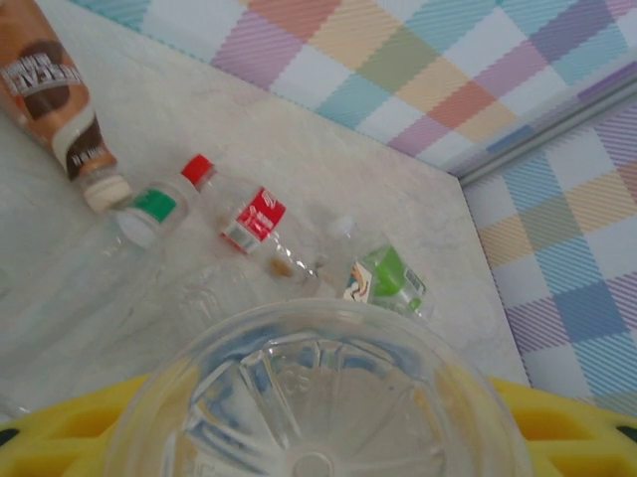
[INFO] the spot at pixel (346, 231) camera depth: 45 centimeters.
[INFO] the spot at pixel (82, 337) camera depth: 22 centimeters.
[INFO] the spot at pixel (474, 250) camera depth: 76 centimeters.
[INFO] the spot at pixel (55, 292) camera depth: 22 centimeters.
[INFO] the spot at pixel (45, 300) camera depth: 21 centimeters.
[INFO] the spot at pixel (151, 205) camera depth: 30 centimeters.
